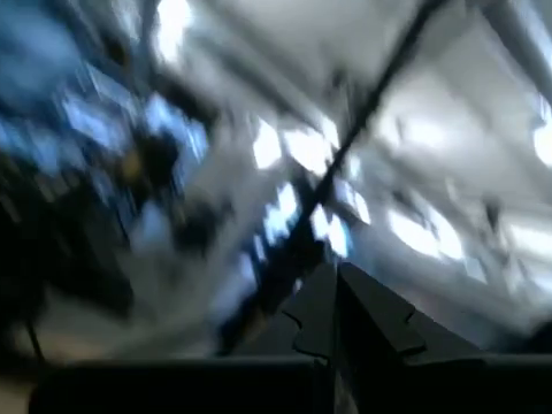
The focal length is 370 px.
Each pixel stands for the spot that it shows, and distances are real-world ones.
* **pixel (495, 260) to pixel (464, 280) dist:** 0.18 m
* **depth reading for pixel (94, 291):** 0.96 m
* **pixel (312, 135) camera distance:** 1.46 m
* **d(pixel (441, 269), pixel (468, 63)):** 0.94 m
